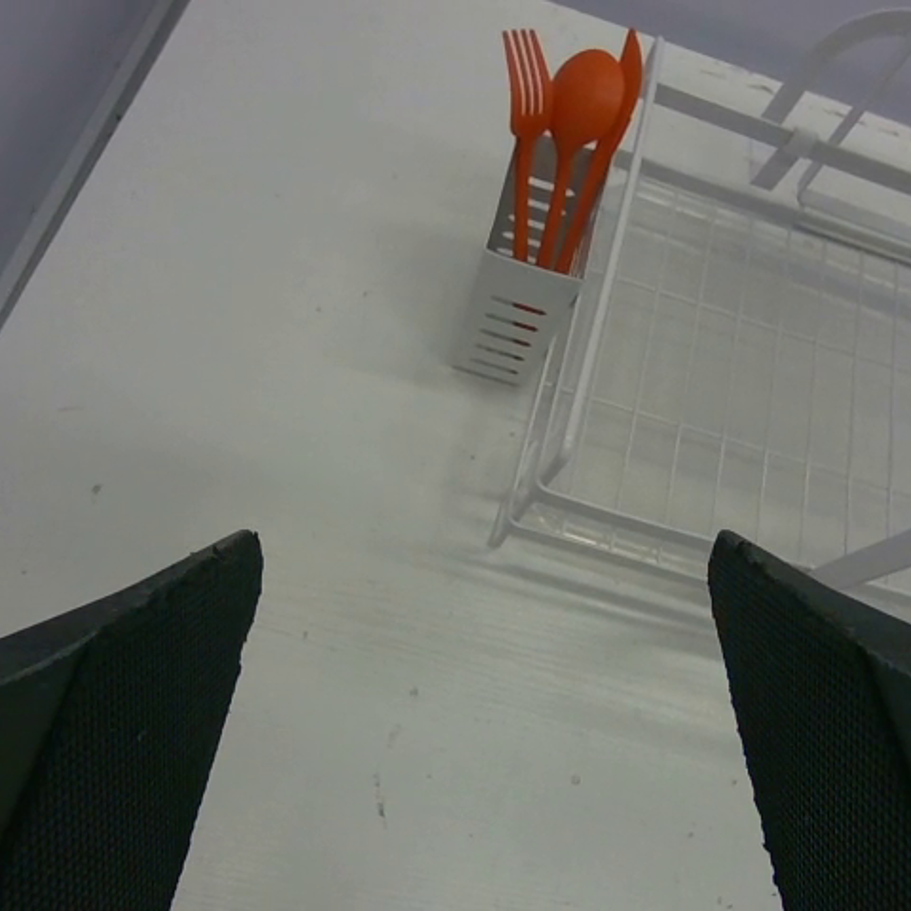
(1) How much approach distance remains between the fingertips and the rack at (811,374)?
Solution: around 0.290 m
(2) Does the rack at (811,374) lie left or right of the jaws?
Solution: right
